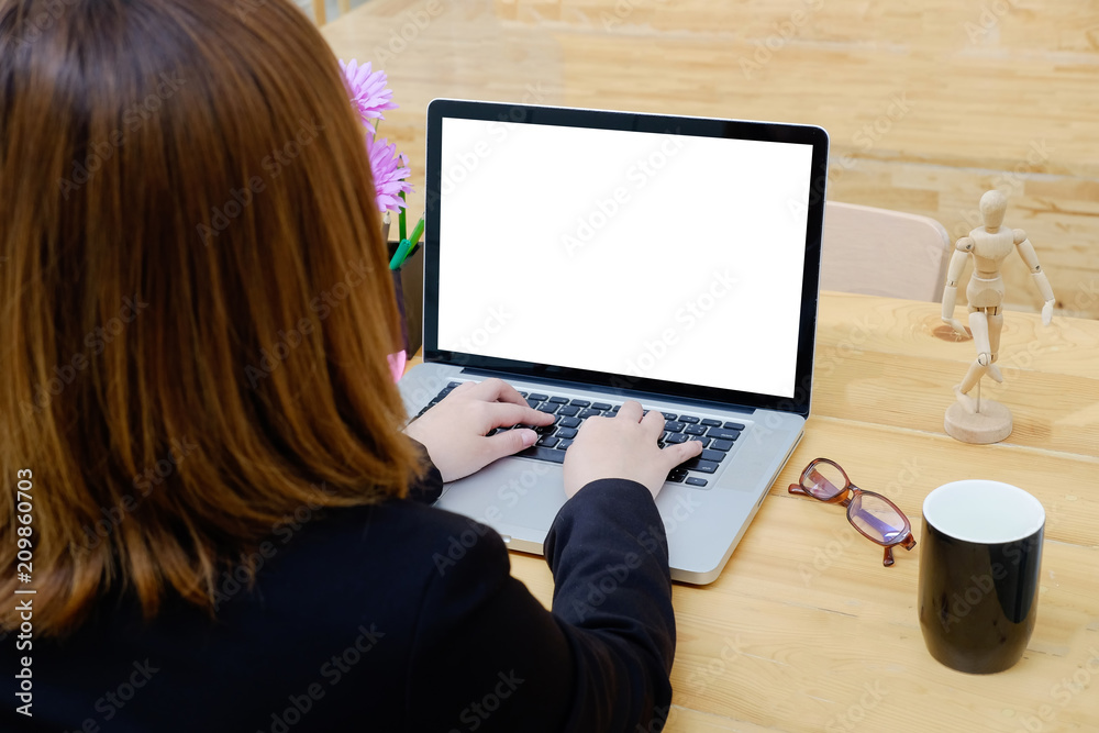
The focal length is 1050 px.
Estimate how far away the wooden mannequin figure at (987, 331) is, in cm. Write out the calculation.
Edge pixels: (1004, 195), (952, 437)
Physical span ≈ 22.3 cm
Apparent span = √((1004 − 952)² + (437 − 195)²) = 248 px
Depth = focal length × physical span / apparent span = 1050 × 22.3 / 248 = 94.4 cm
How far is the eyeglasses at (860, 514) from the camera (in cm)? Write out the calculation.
Edge pixels: (804, 468), (909, 549)
Physical span ≈ 11.1 cm
Apparent span = √((909 − 804)² + (549 − 468)²) = 133 px
Depth = focal length × physical span / apparent span = 1050 × 11.1 / 133 = 87.6 cm
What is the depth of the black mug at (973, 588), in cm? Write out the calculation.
Edge pixels: (987, 480), (973, 674)
Physical span ≈ 12.9 cm
Apparent span = √((987 − 973)² + (674 − 480)²) = 195 px
Depth = focal length × physical span / apparent span = 1050 × 12.9 / 195 = 69.5 cm
